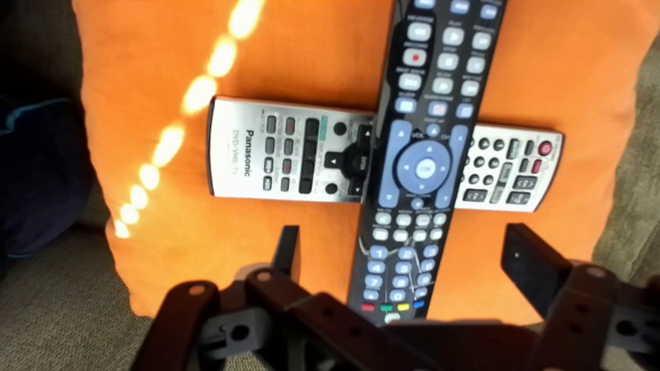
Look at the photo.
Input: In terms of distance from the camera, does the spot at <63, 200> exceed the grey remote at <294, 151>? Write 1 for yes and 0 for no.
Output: 1
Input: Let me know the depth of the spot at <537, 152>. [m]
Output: Measured from the camera, the spot at <537, 152> is 0.206 m away.
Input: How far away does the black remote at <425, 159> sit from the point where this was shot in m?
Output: From the viewpoint of this photo, the black remote at <425, 159> is 0.156 m away.
